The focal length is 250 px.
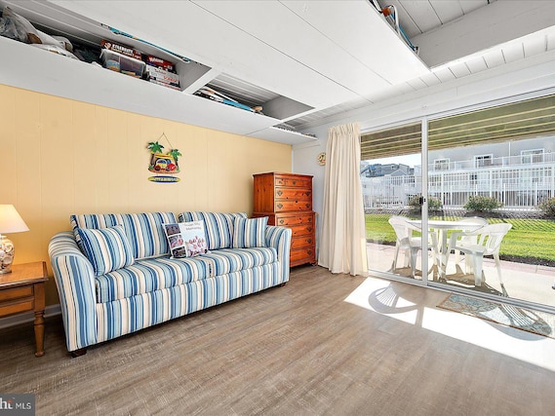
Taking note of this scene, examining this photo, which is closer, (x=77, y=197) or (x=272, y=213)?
(x=77, y=197)

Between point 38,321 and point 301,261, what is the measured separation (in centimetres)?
308

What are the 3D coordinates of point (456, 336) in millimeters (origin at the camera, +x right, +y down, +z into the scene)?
(1447, 1038, 2022)

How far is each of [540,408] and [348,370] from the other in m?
0.98

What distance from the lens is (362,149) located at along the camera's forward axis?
3.89 meters

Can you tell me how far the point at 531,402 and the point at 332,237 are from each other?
2.73m

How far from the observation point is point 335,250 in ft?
12.7

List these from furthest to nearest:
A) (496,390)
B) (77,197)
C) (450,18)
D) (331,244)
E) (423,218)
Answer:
(331,244), (423,218), (77,197), (450,18), (496,390)

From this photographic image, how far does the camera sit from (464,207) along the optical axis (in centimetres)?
295

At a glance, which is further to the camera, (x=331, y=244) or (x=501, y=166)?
(x=331, y=244)

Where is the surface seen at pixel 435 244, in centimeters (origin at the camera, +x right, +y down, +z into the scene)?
(202, 46, 321)

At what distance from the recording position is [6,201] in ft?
7.52

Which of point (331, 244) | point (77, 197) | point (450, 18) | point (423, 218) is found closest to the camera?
point (450, 18)

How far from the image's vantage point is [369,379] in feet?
5.11

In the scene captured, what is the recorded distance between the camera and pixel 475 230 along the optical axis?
2.90 m

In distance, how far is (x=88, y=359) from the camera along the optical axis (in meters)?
1.81

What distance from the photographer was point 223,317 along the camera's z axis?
2.45m

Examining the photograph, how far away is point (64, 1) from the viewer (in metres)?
1.36

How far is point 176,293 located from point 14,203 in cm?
169

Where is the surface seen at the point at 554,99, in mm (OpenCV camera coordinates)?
(2664, -1040, 2403)

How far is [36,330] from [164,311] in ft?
2.74

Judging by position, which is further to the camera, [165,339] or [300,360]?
[165,339]

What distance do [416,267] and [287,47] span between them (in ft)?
10.1
